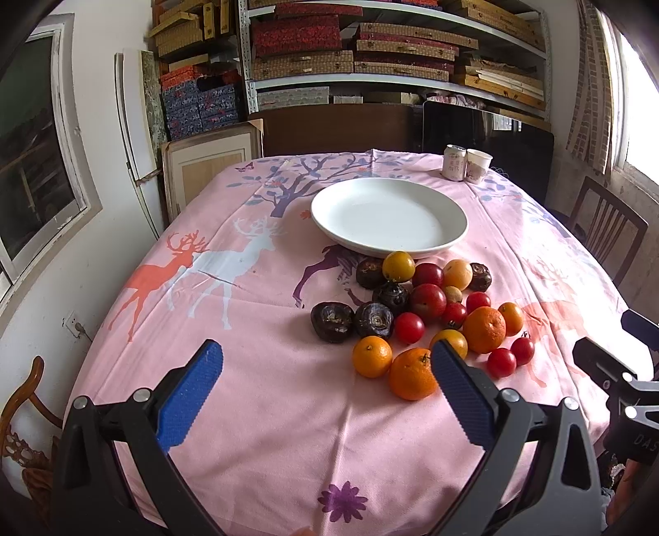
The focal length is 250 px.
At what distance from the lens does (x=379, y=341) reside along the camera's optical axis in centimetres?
20.6

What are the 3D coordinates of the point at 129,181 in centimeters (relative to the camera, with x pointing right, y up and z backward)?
(-108.9, 50.0, -102.5)

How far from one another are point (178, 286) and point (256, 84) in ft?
4.212

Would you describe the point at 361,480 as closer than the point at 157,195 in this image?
Yes

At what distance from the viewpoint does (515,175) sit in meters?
1.143

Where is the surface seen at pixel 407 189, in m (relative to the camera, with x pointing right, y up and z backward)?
(0.163, 0.162, -0.469)

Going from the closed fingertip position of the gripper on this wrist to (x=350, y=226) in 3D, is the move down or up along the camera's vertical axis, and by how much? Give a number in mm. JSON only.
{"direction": "up", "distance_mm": 105}

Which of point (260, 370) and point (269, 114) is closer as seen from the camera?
point (260, 370)

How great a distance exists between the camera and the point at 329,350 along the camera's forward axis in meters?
0.236

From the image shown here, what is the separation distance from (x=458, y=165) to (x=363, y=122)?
821 millimetres

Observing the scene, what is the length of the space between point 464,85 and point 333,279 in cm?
145.7

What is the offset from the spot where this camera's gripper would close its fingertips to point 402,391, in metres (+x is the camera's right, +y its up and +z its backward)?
(0.061, -0.060, -0.048)

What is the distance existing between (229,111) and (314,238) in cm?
132.0

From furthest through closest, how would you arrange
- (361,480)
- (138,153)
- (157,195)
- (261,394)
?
(157,195)
(138,153)
(261,394)
(361,480)

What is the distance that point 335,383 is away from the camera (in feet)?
0.681

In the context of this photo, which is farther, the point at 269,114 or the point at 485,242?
the point at 269,114

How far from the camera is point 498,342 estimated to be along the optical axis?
19.4cm

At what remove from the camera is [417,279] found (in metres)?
0.277

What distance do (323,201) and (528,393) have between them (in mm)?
405

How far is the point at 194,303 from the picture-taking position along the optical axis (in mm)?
284

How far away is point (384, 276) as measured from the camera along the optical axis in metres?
0.278

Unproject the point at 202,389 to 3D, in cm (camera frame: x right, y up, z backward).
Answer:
(-5.0, -4.8, -8.6)

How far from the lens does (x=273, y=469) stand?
0.467ft

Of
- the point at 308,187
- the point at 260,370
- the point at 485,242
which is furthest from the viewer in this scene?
the point at 308,187

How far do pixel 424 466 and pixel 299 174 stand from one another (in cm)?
63.1

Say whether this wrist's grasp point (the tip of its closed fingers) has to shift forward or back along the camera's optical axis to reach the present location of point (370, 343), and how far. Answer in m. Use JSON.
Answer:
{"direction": "forward", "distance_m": 0.073}

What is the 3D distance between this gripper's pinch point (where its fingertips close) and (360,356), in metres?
0.084
